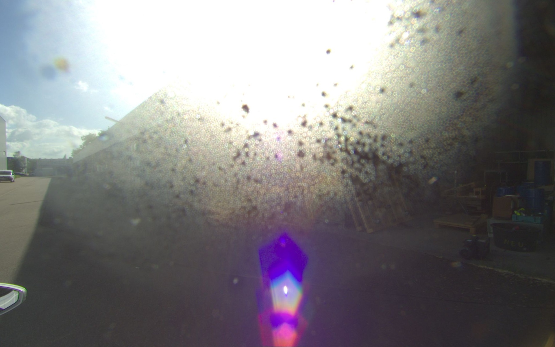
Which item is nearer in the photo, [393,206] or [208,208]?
[393,206]

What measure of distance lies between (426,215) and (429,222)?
40.8 inches

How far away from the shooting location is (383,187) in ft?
22.7

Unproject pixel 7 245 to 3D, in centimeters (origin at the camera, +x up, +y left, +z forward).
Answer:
(-129, 546, 573)

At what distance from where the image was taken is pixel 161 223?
24.9 feet

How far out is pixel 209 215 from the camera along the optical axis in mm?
7821

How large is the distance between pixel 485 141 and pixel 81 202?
21.1 meters

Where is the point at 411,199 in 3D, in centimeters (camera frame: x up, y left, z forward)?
(-54, -358, 758)

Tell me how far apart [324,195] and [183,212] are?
4906 millimetres

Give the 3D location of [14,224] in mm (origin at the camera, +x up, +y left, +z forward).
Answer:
(-1219, 7254, 7811)

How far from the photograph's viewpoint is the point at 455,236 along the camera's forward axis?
18.3 feet

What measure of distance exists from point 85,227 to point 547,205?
10.1m

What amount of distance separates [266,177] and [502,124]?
46.4 feet

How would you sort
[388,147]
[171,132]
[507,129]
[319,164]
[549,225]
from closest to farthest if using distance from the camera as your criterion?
[549,225] → [319,164] → [388,147] → [507,129] → [171,132]

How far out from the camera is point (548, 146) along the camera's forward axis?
1391cm

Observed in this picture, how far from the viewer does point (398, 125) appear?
19.8 m

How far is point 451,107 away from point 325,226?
1160cm

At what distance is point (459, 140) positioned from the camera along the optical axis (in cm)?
1683

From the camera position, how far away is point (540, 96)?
12.8 metres

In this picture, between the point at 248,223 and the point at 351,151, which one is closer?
the point at 248,223

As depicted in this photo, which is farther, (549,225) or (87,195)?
(87,195)

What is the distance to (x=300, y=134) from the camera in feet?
31.3

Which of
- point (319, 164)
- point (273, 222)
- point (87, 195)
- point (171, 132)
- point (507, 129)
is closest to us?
point (273, 222)
